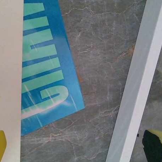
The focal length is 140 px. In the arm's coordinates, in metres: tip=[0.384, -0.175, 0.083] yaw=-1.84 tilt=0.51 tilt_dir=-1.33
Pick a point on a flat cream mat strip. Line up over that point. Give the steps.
Flat cream mat strip: pixel (8, 70)
Going straight down, the gripper lands at: (47, 105)
Error right in the image ≈ -0.036 m
Error up in the image ≈ 0.040 m
Image right, in the arm's axes = (cos(yaw), sin(yaw)) = (cos(-1.84), sin(-1.84)) = (-0.266, -0.964)
Image up, in the arm's axes = (-sin(yaw), cos(yaw)) = (0.964, -0.266)
Move = error right · image right + error up · image up = -0.036 · (-0.266, -0.964) + 0.040 · (0.964, -0.266) = (0.048, 0.024) m
New position = tip + move = (0.384, -0.175) + (0.048, 0.024) = (0.432, -0.151) m
Distance to move = √(0.048² + 0.024²) = 0.054 m
Lined up already (within 0.02 m)? 0.054 ≥ 0.02, so no
